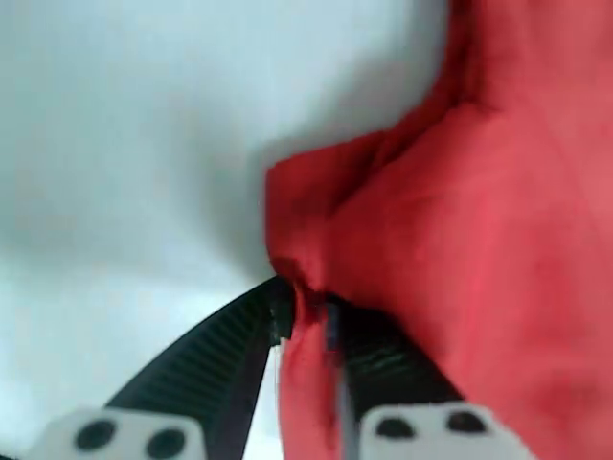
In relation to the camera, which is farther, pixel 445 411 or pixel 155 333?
pixel 155 333

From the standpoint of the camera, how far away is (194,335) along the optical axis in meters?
0.100

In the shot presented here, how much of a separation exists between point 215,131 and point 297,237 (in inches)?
1.25

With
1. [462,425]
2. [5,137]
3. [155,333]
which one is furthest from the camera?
[155,333]

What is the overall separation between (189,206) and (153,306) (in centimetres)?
3.2

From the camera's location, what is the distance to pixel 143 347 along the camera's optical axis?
0.124 metres

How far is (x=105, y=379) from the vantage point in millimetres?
130

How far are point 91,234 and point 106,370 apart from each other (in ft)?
0.149

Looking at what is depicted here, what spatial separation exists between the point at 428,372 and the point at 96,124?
90mm

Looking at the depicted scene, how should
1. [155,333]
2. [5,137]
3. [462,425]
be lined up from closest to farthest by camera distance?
[462,425], [5,137], [155,333]

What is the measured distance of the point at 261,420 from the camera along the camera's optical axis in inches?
5.33

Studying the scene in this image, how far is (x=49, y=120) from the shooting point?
3.77 inches

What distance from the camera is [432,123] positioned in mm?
98

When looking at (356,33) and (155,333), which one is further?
(155,333)

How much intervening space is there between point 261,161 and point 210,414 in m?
0.054

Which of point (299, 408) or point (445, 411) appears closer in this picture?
point (445, 411)

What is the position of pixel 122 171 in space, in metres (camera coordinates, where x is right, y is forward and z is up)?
(-0.045, 0.101, 0.014)

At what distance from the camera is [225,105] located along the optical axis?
0.093 m

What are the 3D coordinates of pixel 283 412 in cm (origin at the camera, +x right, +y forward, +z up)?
(-1.0, 12.8, -5.4)

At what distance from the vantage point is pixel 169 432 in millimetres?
73

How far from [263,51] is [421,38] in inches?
1.25

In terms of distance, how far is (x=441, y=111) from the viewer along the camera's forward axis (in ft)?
0.317

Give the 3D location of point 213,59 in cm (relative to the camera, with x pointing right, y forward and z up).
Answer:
(-2.1, 8.9, 3.5)
